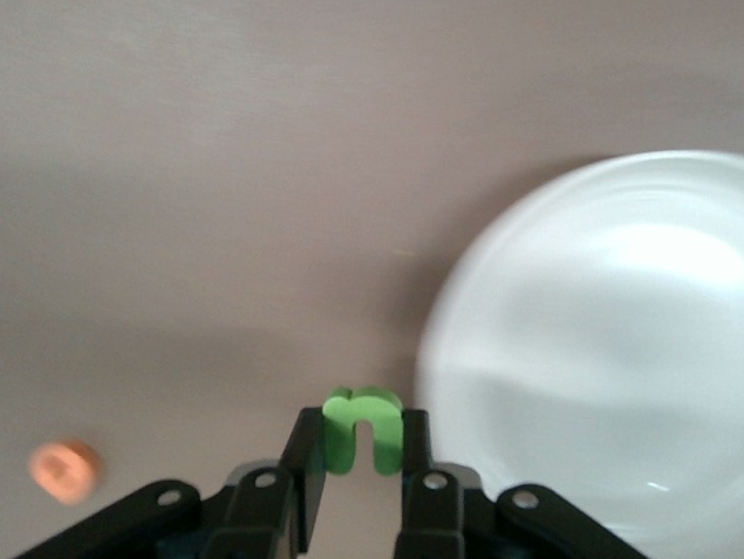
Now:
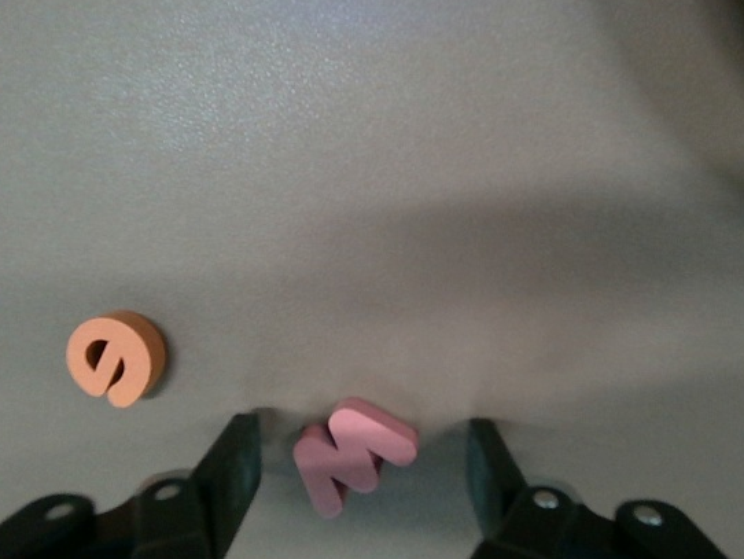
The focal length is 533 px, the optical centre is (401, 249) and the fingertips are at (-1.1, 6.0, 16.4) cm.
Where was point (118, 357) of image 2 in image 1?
[70, 472]
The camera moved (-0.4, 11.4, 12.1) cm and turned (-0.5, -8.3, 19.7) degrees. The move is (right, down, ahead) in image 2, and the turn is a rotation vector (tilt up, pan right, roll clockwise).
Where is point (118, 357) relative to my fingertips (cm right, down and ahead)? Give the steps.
Same point in image 1: (70, 472)
Lens distortion: small
Corrected for the turn = (70, 472) rotated by (0.5, 8.3, -19.7) degrees = (253, 532)
Parallax in y = 532 − 357 = 175 px
Pixels from centre = 532 − 249 = 283 px
Depth = (focal length × move down − pixels from centre × move ahead) ÷ parallax = (533 × 11.4 − 283 × 12.1) ÷ 175 = (6076.2 − 3424.3) ÷ 175 = 2651.9 ÷ 175 = 15.2 cm
Right of the camera = (x − centre x) × depth ÷ focal length = (118 − 401) × 15.2 ÷ 533 = -8.1 cm
Down from the camera = (y − centre y) × depth ÷ focal length = (357 − 249) × 15.2 ÷ 533 = 3.1 cm
Offset = (right, down, depth) − fingertips = (-8.1, 3.1, 15.2) − (-1.1, 6.0, 16.4) = (-7.0, -2.9, -1.2) cm
Would the fingertips close on that exact spot? no
